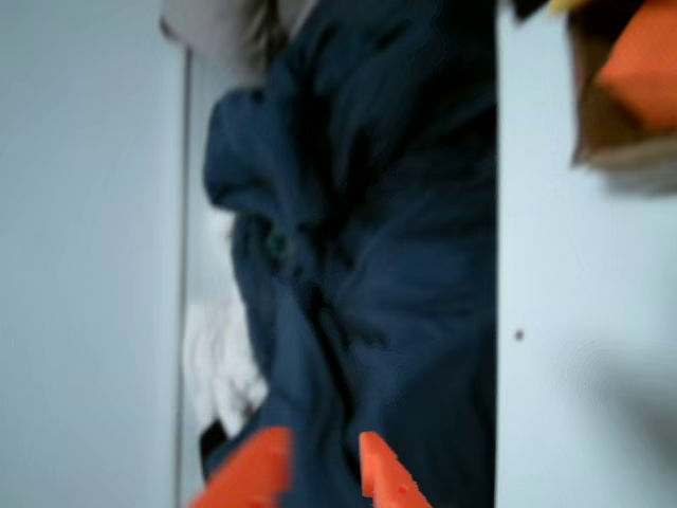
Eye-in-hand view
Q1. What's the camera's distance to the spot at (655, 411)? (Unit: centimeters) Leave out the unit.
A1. 21.4

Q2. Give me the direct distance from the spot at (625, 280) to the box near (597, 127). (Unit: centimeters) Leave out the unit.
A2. 11.2

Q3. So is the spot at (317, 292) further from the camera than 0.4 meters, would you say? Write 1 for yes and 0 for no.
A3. 1

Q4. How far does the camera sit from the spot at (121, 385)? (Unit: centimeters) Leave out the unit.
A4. 100.0

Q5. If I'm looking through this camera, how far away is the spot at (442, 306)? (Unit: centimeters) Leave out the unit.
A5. 40.0

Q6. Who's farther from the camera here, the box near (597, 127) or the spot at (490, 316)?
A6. spot at (490, 316)

